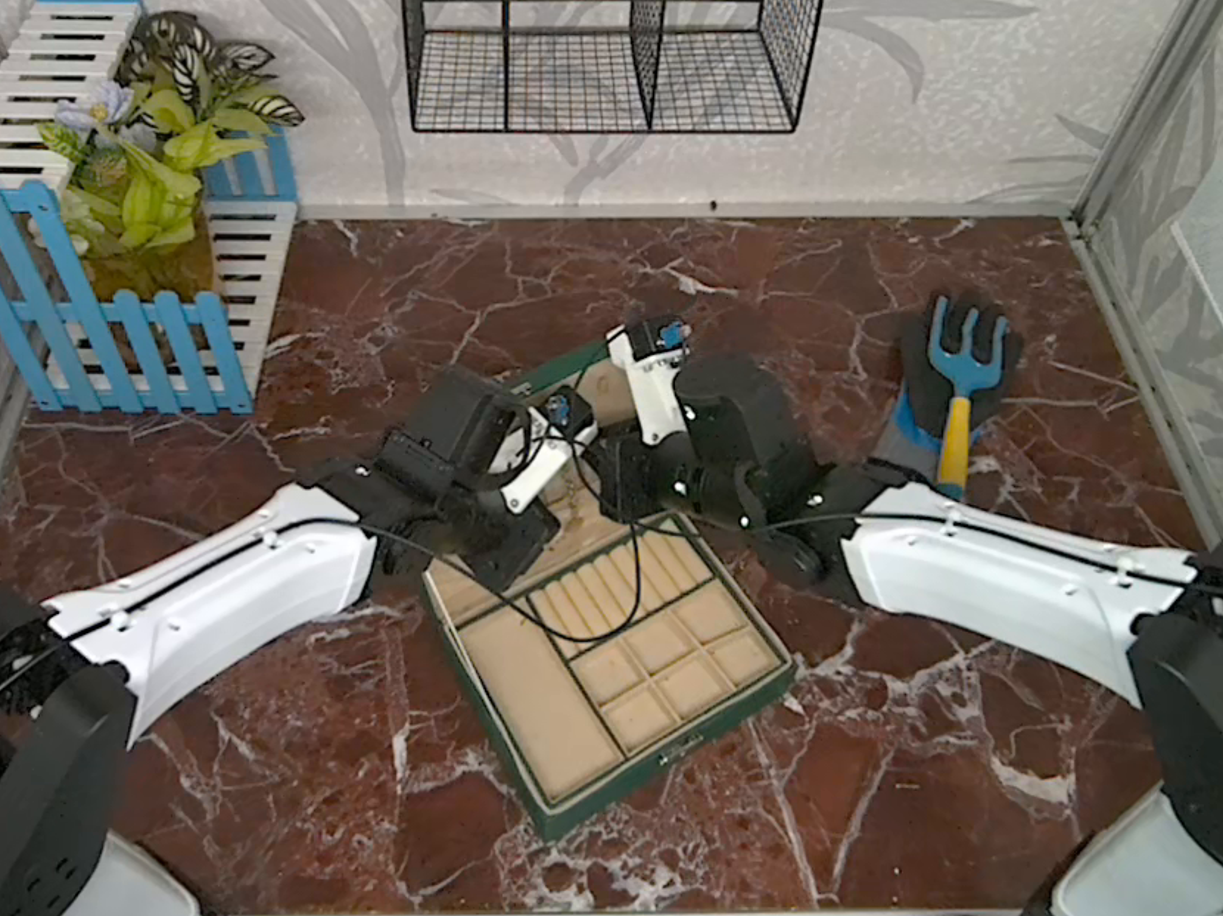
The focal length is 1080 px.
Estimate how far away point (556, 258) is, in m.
1.193
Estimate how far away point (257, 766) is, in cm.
85.0
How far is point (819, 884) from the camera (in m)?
0.796
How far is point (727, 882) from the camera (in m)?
0.797
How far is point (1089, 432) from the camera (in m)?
1.055
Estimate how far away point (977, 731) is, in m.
0.866
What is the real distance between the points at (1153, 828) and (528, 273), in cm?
76.8
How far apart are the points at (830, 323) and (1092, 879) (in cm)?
60.9
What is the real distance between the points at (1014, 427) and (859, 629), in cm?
28.0
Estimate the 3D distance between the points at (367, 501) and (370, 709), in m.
0.334
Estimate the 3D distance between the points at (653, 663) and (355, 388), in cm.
40.5
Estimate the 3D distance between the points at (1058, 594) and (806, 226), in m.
0.746
